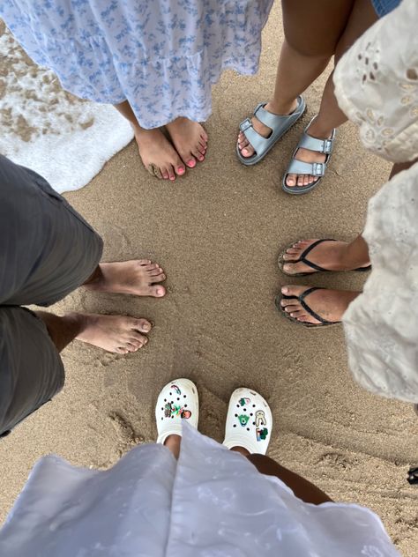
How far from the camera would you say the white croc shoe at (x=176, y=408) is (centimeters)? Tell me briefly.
127 cm.

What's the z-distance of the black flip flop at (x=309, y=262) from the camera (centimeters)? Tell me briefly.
129 cm.

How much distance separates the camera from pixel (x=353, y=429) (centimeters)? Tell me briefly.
Roughly 130 cm from the viewpoint.

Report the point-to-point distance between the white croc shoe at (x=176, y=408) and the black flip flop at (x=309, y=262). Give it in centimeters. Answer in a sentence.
The distance is about 49 cm.

